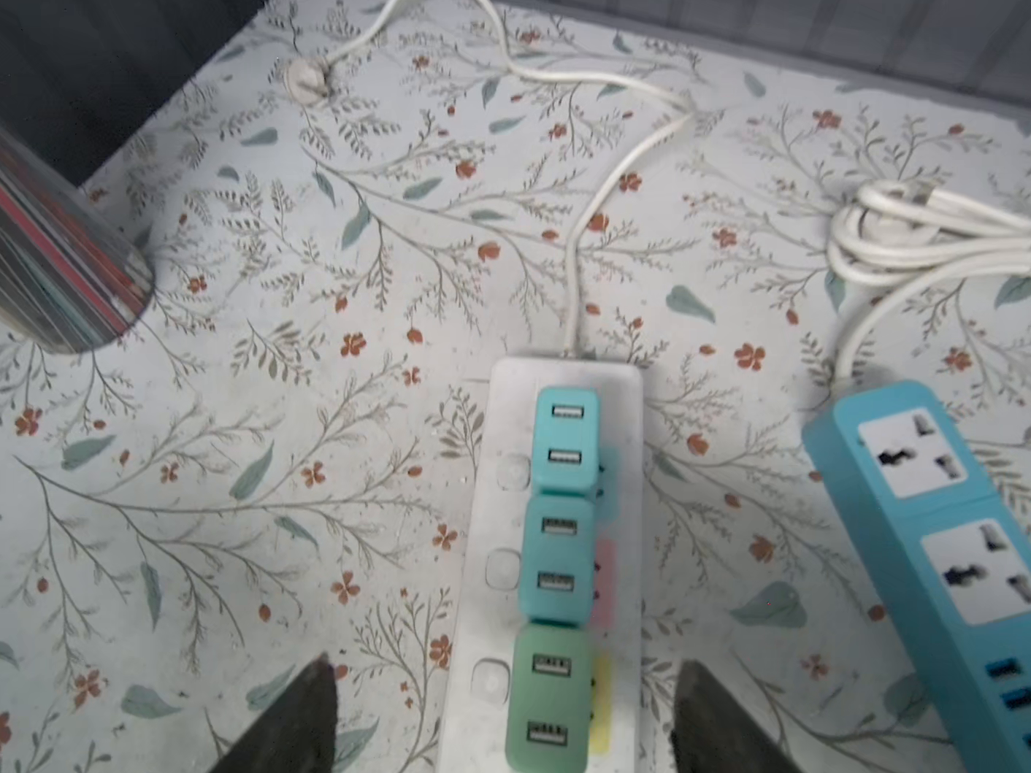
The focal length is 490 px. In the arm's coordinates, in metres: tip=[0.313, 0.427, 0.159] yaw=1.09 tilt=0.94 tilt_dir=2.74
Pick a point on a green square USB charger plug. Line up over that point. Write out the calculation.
Green square USB charger plug: pixel (547, 712)
Where the gripper would land: (523, 682)
Gap right in the image ≈ 0.009 m
Gap up in the image ≈ -0.008 m
Image right, in the arm's axes = (cos(yaw), sin(yaw)) = (cos(1.09), sin(1.09)) = (0.462, 0.887)
Image up, in the arm's axes = (-sin(yaw), cos(yaw)) = (-0.887, 0.462)
Move = gap right · image right + gap up · image up = 0.009 · (0.462, 0.887) + (-0.008) · (-0.887, 0.462) = (0.011, 0.004) m
Goal = tip + move = (0.313, 0.427) + (0.011, 0.004) = (0.324, 0.431) m
Length of the move = √(0.011² + 0.004²) = 0.012 m
Already lined up (within 0.02 m)? 0.012 < 0.02, so yes
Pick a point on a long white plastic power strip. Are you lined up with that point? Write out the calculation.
Long white plastic power strip: pixel (474, 737)
Where the gripper would land: (523, 682)
Gap right in the image ≈ -0.022 m
Gap up in the image ≈ -0.018 m
Image right, in the arm's axes = (cos(yaw), sin(yaw)) = (cos(1.09), sin(1.09)) = (0.462, 0.887)
Image up, in the arm's axes = (-sin(yaw), cos(yaw)) = (-0.887, 0.462)
Move = gap right · image right + gap up · image up = -0.022 · (0.462, 0.887) + (-0.018) · (-0.887, 0.462) = (0.006, -0.028) m
Goal = tip + move = (0.313, 0.427) + (0.006, -0.028) = (0.319, 0.399) m
Length of the move = √(0.006² + (-0.028)²) = 0.029 m
Lined up (within 0.02 m)? 0.029 ≥ 0.02, so no
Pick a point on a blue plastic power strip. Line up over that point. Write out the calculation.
Blue plastic power strip: pixel (967, 573)
Where the gripper would land: (523, 682)
Gap right in the image ≈ 0.180 m
Gap up in the image ≈ 0.035 m
Image right, in the arm's axes = (cos(yaw), sin(yaw)) = (cos(1.09), sin(1.09)) = (0.462, 0.887)
Image up, in the arm's axes = (-sin(yaw), cos(yaw)) = (-0.887, 0.462)
Move = gap right · image right + gap up · image up = 0.180 · (0.462, 0.887) + 0.035 · (-0.887, 0.462) = (0.052, 0.176) m
Goal = tip + move = (0.313, 0.427) + (0.052, 0.176) = (0.365, 0.603) m
Length of the move = √(0.052² + 0.176²) = 0.184 m
Already lined up (within 0.02 m)? 0.184 ≥ 0.02, so no
